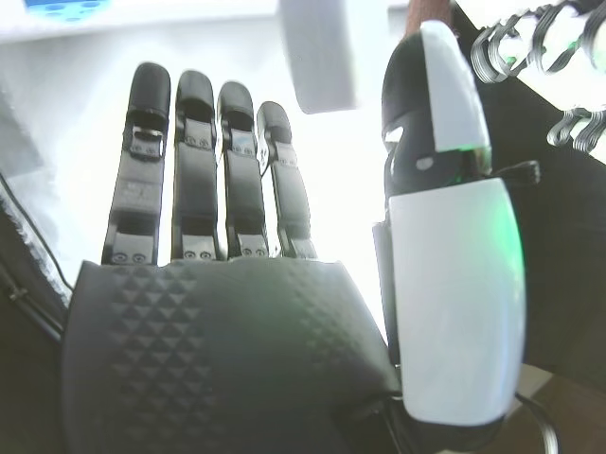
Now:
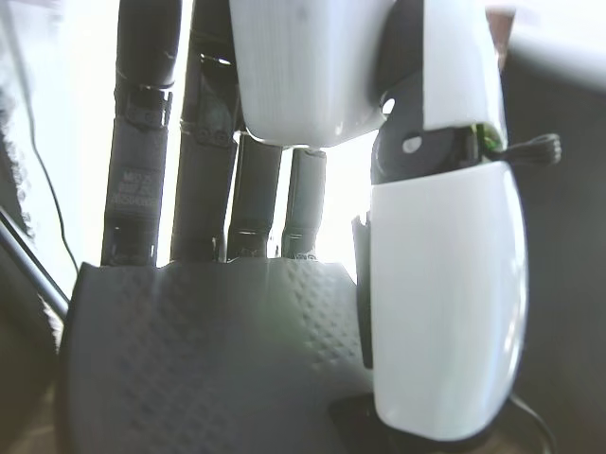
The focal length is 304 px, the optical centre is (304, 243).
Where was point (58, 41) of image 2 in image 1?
[61, 192]
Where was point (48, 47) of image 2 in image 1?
[56, 200]
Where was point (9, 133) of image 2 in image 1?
[50, 274]
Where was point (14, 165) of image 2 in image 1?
[62, 296]
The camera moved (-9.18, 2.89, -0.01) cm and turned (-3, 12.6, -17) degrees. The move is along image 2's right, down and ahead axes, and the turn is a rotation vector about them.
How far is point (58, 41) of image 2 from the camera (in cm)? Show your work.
Match in image 1: (61, 192)
Lens distortion: too large to triangulate
Depth ≈ 29.0 cm
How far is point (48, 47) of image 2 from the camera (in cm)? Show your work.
Match in image 1: (56, 200)
Lens distortion: too large to triangulate
Depth ≈ 28.9 cm
